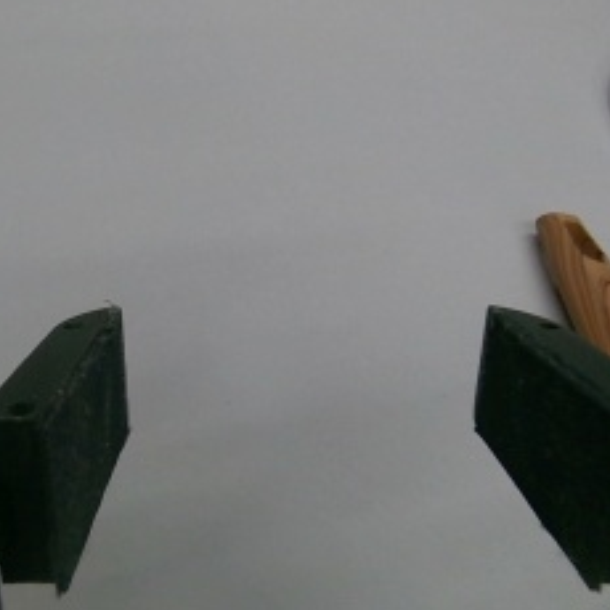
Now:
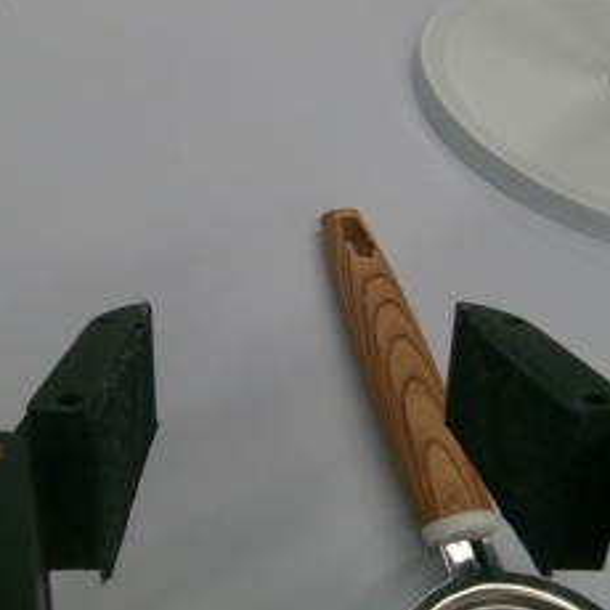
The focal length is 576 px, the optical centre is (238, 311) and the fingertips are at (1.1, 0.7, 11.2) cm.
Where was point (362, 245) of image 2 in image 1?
[589, 250]
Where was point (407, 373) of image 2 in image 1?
out of view
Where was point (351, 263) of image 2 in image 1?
[585, 266]
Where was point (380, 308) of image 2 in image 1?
out of view
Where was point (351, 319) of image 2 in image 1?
[587, 320]
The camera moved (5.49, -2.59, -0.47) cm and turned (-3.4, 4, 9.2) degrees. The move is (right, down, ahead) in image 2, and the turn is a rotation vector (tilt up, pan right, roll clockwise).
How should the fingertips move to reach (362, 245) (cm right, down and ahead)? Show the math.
Same point in image 1: (589, 250)
Lens distortion: small
Corrected for the turn = (589, 250) rotated by (3.4, -4, -9.2) degrees = (523, 167)
Shift in x = 523 − 362 = 161 px
Pixels from centre = 523 − 238 = 285 px
Depth = (focal length × move right − pixels from centre × move ahead) / shift = (576 × 5.49 − 285 × (-0.47)) / 161 = (3162.24 − (-133.95)) / 161 = 3296.19 / 161 = 20.5 cm
Right of the camera = (x − centre x) × depth / focal length = (362 − 238) × 20.5 / 576 = 4.4 cm
Down from the camera = (y − centre y) × depth / focal length = (245 − 311) × 20.5 / 576 = -2.3 cm
From the fingertips = (right, down, depth) − fingertips = (4.4, -2.3, 20.5) − (1.1, 0.7, 11.2) = (3.3, -3.0, 9.3) cm
Between the fingers? no
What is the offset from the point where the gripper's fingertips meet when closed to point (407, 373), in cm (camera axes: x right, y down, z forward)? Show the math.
Same point in image 1: out of view, so can't triangulate
Depth by eye ≈ 16.4 cm
Right of the camera = (x − centre x) × depth / focal length = (407 − 238) × 16.4 / 576 = 4.8 cm
Down from the camera = (y − centre y) × depth / focal length = (373 − 311) × 16.4 / 576 = 1.8 cm
From the fingertips = (right, down, depth) − fingertips = (4.8, 1.8, 16.4) − (1.1, 0.7, 11.2) = (3.7, 1.1, 5.2) cm
Between the fingers? no
